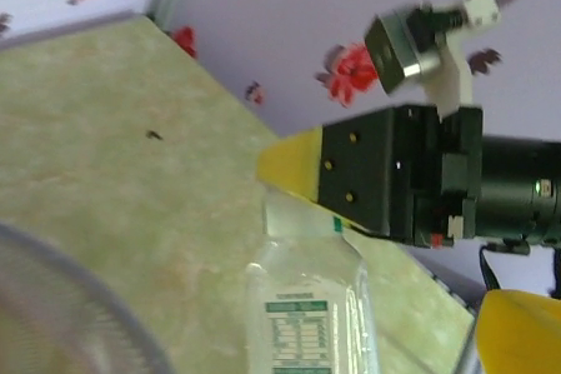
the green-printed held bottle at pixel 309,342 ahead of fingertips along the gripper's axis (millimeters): 79
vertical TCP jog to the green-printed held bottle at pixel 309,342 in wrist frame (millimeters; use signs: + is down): 121
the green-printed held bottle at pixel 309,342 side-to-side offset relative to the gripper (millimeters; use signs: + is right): 35
